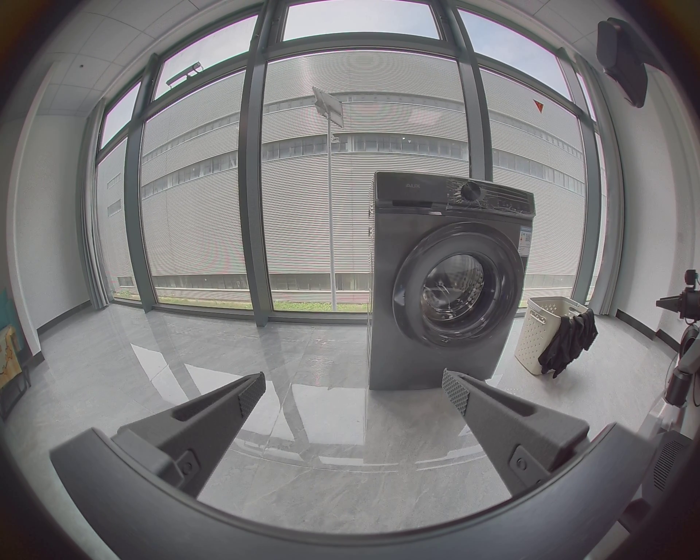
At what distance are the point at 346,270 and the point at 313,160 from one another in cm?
75.7

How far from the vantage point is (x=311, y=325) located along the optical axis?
4.262 feet

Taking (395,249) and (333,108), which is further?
(333,108)

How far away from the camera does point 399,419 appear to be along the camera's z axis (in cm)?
59.9

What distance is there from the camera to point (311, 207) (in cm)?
116.2

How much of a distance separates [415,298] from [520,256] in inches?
16.71

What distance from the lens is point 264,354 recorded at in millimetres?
975

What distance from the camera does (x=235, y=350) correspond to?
3.237ft

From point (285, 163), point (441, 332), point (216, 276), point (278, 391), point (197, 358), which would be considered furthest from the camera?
point (216, 276)

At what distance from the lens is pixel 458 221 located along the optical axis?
1.672 feet

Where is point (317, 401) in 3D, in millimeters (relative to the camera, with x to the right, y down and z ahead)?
(-130, 503, 695)

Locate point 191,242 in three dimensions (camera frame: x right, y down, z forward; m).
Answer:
(-1.289, -0.300, 1.256)

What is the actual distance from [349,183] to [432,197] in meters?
0.75

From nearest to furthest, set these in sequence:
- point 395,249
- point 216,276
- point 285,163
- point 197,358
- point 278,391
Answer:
1. point 395,249
2. point 278,391
3. point 197,358
4. point 285,163
5. point 216,276

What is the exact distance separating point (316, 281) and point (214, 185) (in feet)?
3.45

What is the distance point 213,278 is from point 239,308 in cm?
33.1

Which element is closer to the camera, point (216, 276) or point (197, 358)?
point (197, 358)

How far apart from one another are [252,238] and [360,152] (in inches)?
33.94

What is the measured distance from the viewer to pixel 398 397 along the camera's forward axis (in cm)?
70.3

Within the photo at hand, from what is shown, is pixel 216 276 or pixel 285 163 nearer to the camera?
pixel 285 163

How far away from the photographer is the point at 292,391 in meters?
0.74

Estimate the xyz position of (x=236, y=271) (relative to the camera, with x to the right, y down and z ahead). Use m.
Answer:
(-0.856, -0.060, 1.308)

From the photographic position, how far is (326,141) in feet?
3.36
